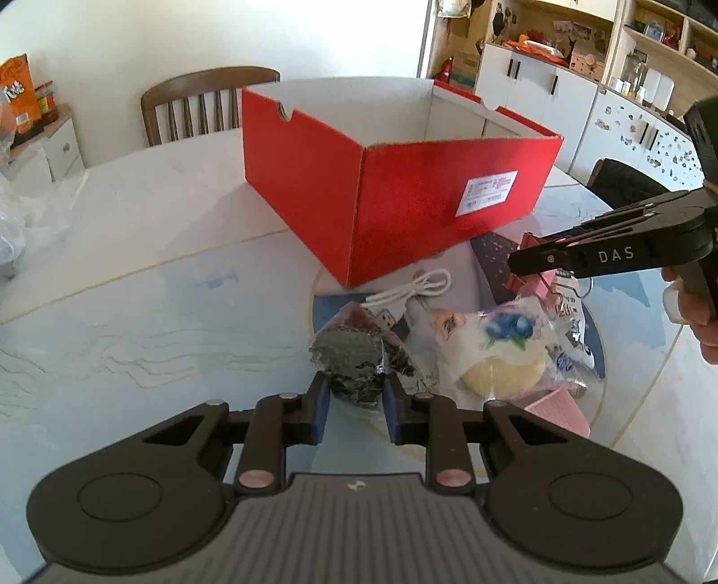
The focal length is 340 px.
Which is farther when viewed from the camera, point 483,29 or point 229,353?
point 483,29

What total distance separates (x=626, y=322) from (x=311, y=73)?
1169 millimetres

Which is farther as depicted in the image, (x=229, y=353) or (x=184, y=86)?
(x=184, y=86)

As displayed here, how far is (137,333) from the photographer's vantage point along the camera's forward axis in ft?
0.659

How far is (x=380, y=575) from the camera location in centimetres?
3.7

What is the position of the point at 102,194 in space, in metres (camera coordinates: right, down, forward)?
(-0.322, -0.135, 0.321)

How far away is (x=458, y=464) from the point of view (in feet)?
0.213

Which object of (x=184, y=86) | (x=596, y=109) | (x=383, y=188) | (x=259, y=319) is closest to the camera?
(x=383, y=188)

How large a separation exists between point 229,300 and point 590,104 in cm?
226.4

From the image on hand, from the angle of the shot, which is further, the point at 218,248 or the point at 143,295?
the point at 218,248

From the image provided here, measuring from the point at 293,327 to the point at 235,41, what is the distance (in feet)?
3.463

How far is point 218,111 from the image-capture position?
0.920 metres

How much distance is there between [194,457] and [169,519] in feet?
0.069

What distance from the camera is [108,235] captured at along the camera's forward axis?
26.9 cm

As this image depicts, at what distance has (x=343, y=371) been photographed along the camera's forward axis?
0.151 m

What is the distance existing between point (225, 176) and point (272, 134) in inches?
5.09

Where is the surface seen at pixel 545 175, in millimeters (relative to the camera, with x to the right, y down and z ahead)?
(216, -144, 322)

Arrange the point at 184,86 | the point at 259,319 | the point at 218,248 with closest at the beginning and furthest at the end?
the point at 259,319
the point at 218,248
the point at 184,86

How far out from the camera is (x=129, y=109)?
75.1 cm

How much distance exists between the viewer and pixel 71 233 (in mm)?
265

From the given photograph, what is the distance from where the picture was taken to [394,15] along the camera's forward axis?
90.4 centimetres

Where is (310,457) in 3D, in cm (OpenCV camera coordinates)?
(-2.4, 8.2, 16.3)

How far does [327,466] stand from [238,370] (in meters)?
0.079
